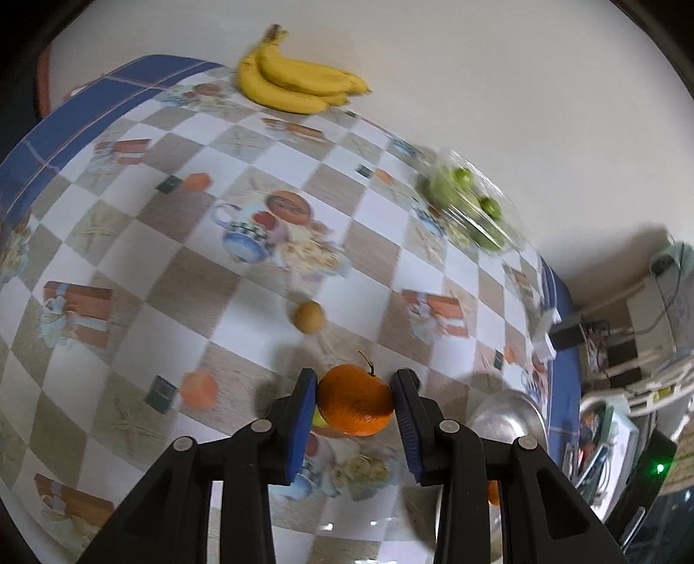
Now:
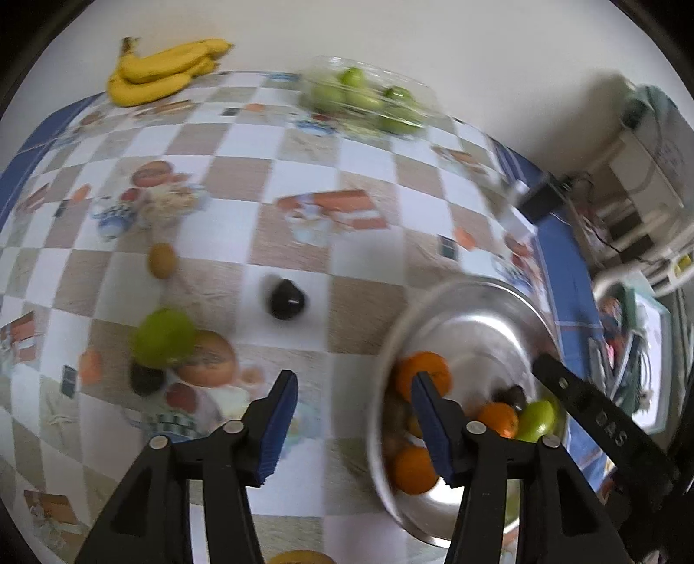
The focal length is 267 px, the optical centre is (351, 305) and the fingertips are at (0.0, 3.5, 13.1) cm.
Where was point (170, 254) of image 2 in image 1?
[320, 313]
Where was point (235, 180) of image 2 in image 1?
[371, 256]
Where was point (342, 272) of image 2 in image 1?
[437, 368]
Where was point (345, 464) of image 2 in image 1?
[406, 504]
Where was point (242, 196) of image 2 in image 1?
[376, 276]
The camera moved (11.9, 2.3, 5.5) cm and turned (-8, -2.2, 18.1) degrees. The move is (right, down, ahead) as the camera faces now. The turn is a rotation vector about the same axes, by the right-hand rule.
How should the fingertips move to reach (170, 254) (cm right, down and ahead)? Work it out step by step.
Match in image 1: (320, 313)
Lens distortion: too large to triangulate
Depth: about 16.2 cm
Right of the camera: about -13.5 cm
Down from the camera: about -3.8 cm
From the fingertips = (right, down, depth) - fingertips = (-13.5, -3.8, 16.2) - (0.0, 3.5, 13.1) = (-13.5, -7.3, 3.1) cm
Between the fingers? no
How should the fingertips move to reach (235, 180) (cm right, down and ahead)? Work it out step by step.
Match in image 1: (371, 256)
Lens distortion: too large to triangulate
Depth: about 21.8 cm
Right of the camera: about -11.1 cm
Down from the camera: about -12.0 cm
From the fingertips = (right, down, depth) - fingertips = (-11.1, -12.0, 21.8) - (0.0, 3.5, 13.1) = (-11.1, -15.5, 8.7) cm
Between the fingers? no
